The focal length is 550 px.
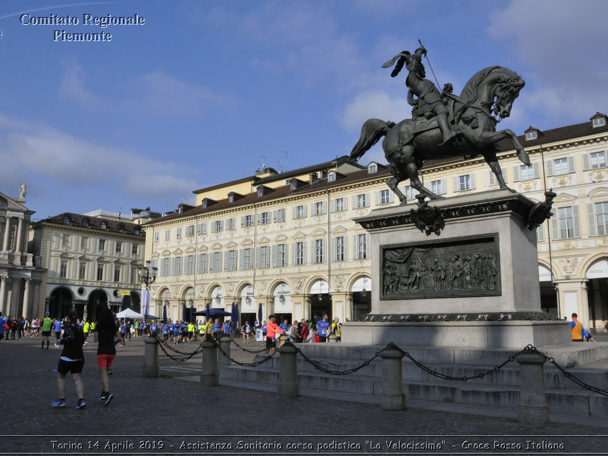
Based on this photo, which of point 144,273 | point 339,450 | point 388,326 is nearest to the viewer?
point 339,450

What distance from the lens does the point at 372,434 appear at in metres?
6.46

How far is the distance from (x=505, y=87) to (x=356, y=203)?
31.8 meters

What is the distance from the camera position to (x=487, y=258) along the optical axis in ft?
34.0

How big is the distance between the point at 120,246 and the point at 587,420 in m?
70.2

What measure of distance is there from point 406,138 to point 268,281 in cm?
3590

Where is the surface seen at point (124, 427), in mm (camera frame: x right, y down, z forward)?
(-2240, 2492, 6919)

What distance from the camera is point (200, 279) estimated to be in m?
52.8

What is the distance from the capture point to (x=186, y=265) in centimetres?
5459

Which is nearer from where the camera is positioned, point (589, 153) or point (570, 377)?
point (570, 377)

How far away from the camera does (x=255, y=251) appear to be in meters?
48.8

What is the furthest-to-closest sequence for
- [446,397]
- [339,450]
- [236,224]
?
[236,224]
[446,397]
[339,450]

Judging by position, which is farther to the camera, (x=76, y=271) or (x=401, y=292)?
(x=76, y=271)

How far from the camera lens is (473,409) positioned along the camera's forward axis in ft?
25.6

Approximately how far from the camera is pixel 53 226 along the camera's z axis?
216 ft

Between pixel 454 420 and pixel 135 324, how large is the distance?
47.3m

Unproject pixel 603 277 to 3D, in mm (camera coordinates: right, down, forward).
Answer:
(17673, 2938, 32558)

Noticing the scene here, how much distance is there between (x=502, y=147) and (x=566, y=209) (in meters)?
5.74

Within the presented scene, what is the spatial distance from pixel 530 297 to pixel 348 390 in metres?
4.10

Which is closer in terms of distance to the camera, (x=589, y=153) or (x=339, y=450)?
(x=339, y=450)

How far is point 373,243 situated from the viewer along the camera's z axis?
12083 mm

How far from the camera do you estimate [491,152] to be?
11.3m

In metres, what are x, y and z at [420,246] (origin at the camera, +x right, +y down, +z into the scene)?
(2.37, 0.38, 11.29)
